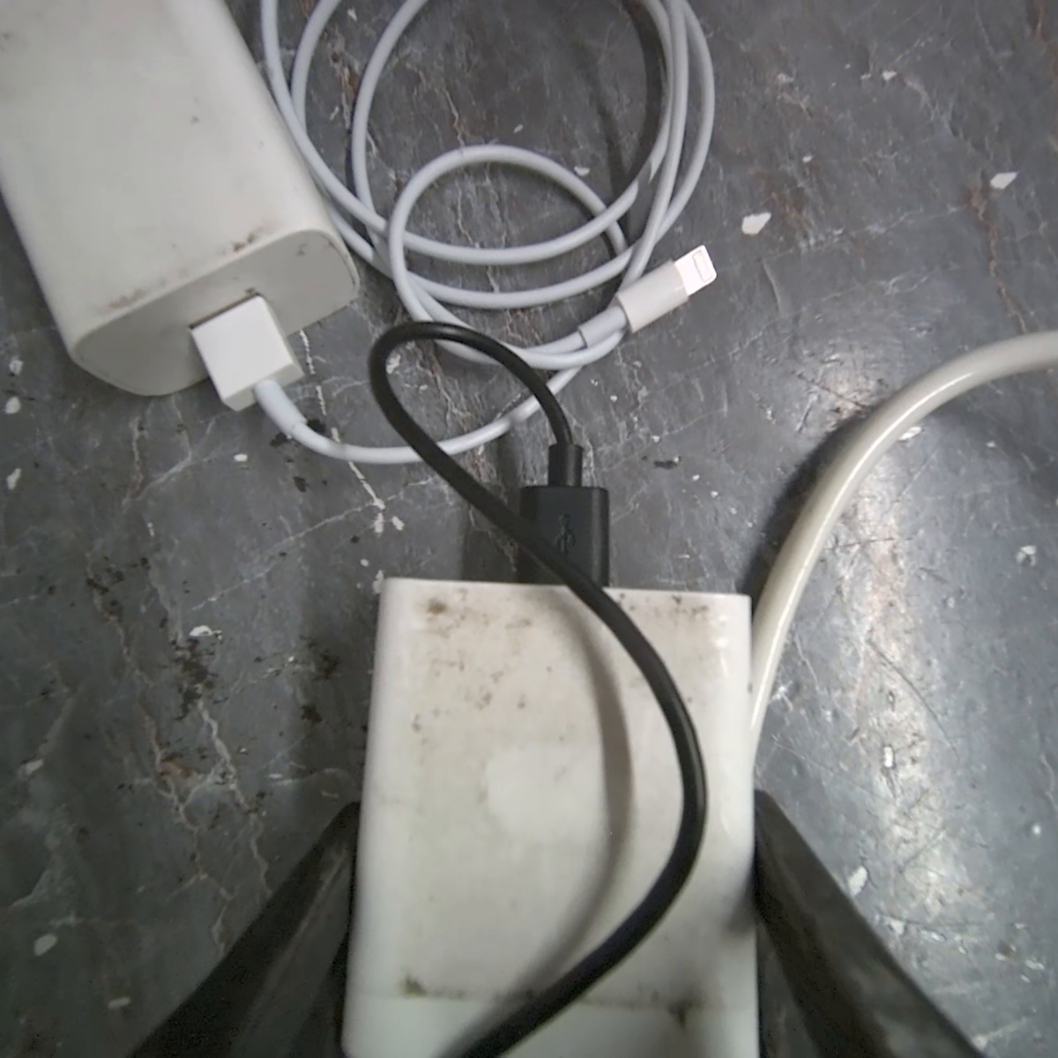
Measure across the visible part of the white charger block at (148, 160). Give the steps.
Actual span ≈ 4.4 cm
Edge pixels: (15, 226), (271, 100)
Span in pixels = √((271 − 15)² + (226 − 100)²) = 285 px
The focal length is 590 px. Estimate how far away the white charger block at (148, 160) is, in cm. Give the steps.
Distance from the camera = focal length × actual span / span in pixels = 590 × 4.4 / 285 = 9.1 cm
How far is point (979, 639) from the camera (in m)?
0.115
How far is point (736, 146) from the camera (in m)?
0.128
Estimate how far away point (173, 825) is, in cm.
10.4
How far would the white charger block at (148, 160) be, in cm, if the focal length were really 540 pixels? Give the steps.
Distance from the camera = focal length × actual span / span in pixels = 540 × 4.4 / 285 = 8.3 cm
